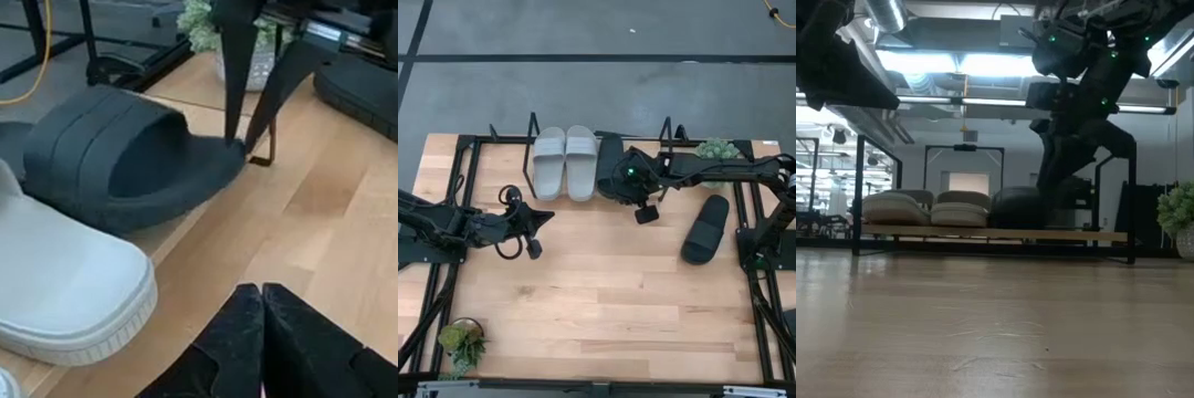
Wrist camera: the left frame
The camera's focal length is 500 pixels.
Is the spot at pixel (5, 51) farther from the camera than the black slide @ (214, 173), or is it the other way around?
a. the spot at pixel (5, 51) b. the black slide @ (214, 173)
a.
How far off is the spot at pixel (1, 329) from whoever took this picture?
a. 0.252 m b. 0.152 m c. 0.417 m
a.
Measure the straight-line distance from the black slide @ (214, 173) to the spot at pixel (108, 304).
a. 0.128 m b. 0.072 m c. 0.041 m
a.
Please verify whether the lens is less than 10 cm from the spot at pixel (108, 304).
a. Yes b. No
b.
